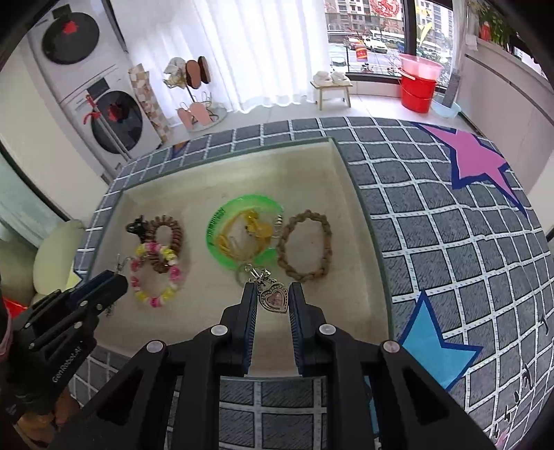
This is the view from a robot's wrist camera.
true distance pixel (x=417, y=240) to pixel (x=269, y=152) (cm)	17
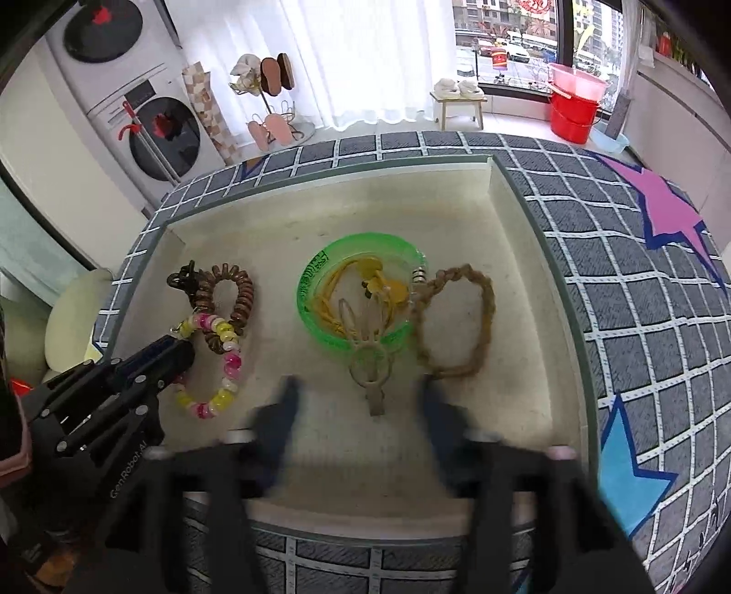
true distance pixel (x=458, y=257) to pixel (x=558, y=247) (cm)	8
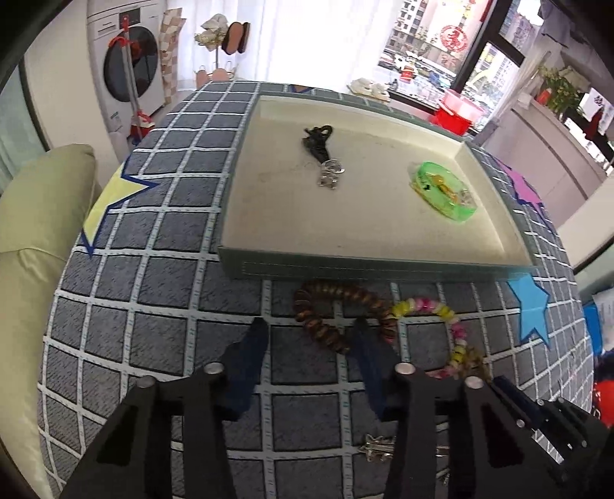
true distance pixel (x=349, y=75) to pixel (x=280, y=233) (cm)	177
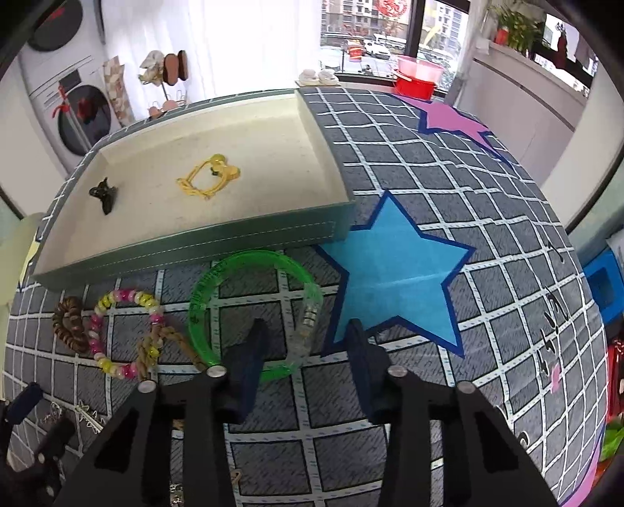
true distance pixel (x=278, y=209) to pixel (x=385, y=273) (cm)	9
